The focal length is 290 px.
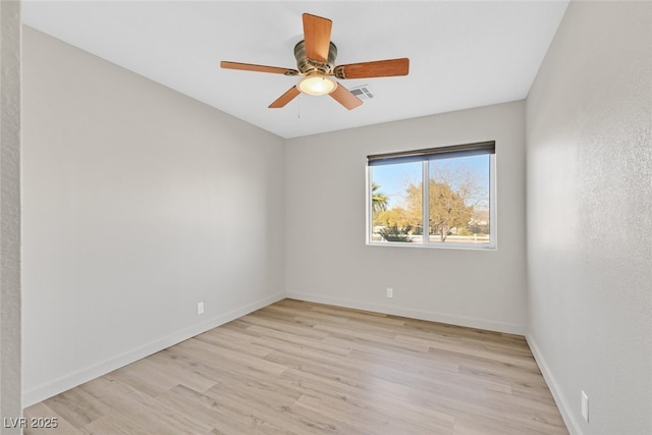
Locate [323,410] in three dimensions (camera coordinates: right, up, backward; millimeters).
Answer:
(-17, -1262, -1871)

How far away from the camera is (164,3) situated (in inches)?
67.5

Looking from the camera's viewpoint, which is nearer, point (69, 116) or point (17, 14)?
point (17, 14)

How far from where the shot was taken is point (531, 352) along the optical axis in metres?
2.59

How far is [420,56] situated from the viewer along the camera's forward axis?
221cm

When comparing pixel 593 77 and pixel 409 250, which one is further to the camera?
pixel 409 250

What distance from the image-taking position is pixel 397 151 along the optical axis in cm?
362

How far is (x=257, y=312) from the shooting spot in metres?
3.72

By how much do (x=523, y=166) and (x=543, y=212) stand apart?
36.7 inches

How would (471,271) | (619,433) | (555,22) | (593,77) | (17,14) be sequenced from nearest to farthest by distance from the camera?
(17,14) → (619,433) → (593,77) → (555,22) → (471,271)

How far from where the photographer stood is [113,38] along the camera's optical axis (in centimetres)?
202

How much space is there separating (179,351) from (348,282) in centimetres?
212

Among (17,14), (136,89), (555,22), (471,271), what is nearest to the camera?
(17,14)

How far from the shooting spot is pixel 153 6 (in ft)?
5.70

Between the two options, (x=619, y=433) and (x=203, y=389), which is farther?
(x=203, y=389)

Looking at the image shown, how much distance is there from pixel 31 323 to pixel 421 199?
12.1 ft

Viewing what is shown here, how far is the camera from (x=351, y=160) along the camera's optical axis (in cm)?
390

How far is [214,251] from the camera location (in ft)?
10.6

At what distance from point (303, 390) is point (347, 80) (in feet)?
8.37

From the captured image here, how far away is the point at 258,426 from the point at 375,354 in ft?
4.03

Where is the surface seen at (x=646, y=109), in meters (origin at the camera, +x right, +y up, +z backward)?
(1.14, 0.39, -1.02)

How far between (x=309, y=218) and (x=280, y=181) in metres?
0.71

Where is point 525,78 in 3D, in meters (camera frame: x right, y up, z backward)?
(1.77, 1.23, -2.54)
